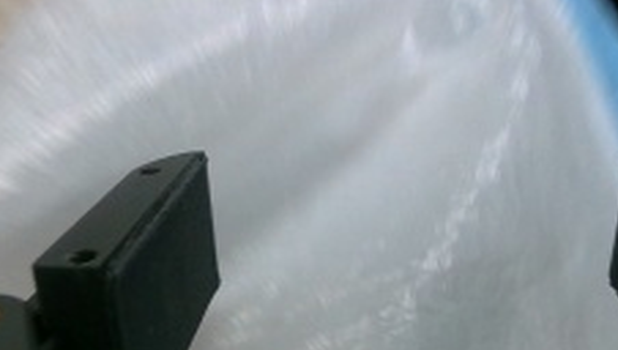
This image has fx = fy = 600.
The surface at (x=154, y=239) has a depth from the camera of 8.6 centimetres.
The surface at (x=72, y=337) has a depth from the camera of 7.6 centimetres.
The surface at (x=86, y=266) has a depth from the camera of 7.4 centimetres.
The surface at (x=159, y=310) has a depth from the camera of 8.8 centimetres.
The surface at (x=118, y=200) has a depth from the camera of 9.2 centimetres.
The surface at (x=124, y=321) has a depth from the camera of 7.7 centimetres.
